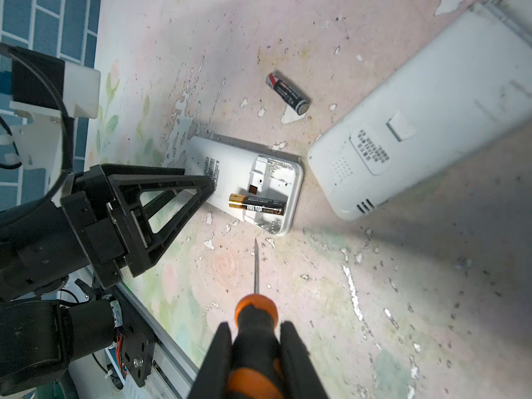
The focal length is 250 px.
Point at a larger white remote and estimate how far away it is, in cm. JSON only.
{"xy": [445, 110], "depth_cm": 11.7}
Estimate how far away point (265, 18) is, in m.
0.210
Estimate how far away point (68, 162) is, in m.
0.140
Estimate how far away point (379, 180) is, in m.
0.135
